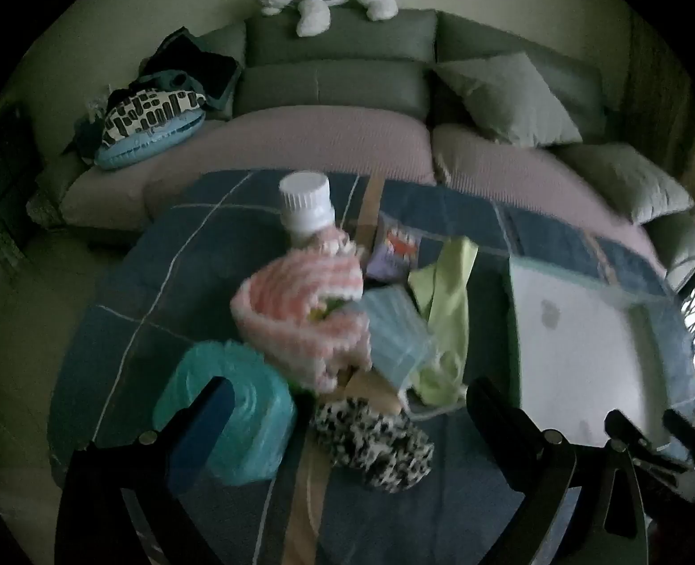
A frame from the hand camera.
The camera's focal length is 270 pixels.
**So how far away from us is the spot at pixel (514, 265) in this picture?**
About 10.4 in from the camera.

**So how far away from us is the spot at pixel (503, 127) in this picture?**
About 21.7 in from the camera.

**So how far away from us is the spot at pixel (236, 143) in this picture?**
About 22.2 in from the camera.

**So how far away from us is the spot at pixel (258, 280) in this picture?**
About 8.6 in from the camera.

**So how far away from us is the spot at pixel (465, 373) in this picture?**
About 8.1 in from the camera.

**So how far away from us is the spot at pixel (338, 127) in this picture?**
About 23.7 in from the camera.

**The spot at pixel (434, 167) — depth?**
Depth: 20.4 in.

